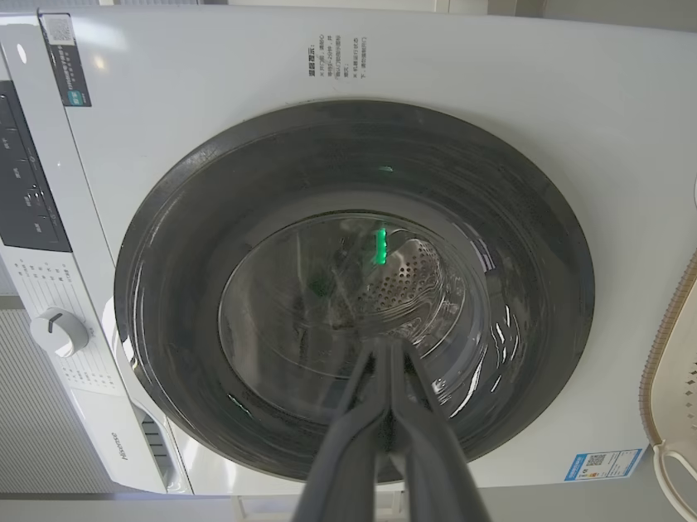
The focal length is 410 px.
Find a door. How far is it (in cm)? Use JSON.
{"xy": [178, 259], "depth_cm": 34.0}
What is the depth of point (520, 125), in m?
0.330
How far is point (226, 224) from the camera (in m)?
0.334
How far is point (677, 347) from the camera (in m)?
0.407
